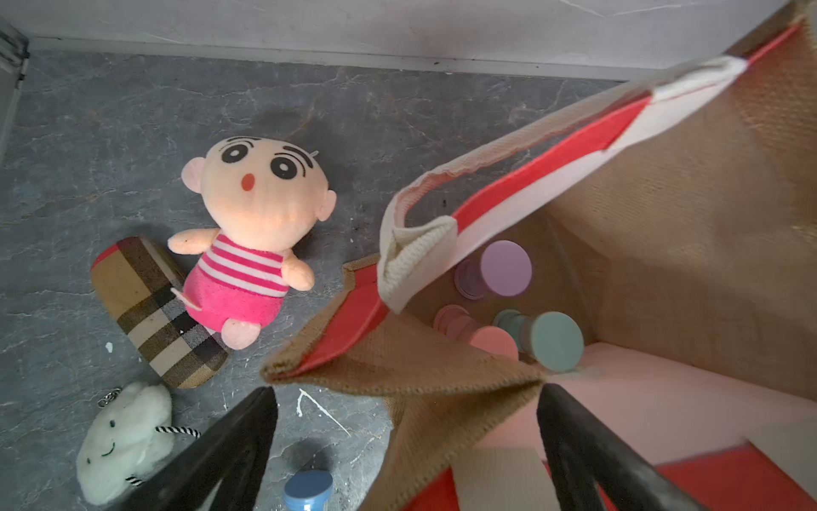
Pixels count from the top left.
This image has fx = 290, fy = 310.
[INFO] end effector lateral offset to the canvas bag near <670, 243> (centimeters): right 19
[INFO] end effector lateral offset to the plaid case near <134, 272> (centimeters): left 27
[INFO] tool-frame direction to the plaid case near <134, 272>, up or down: down
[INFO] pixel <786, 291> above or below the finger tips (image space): above
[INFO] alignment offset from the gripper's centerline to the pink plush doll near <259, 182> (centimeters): left 13, then up 2
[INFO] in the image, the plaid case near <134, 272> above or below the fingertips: above
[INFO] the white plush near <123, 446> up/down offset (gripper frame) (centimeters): down 17
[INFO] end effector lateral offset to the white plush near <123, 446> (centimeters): left 25
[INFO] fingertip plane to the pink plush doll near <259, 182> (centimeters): 18
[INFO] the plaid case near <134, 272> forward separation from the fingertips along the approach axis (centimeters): 18
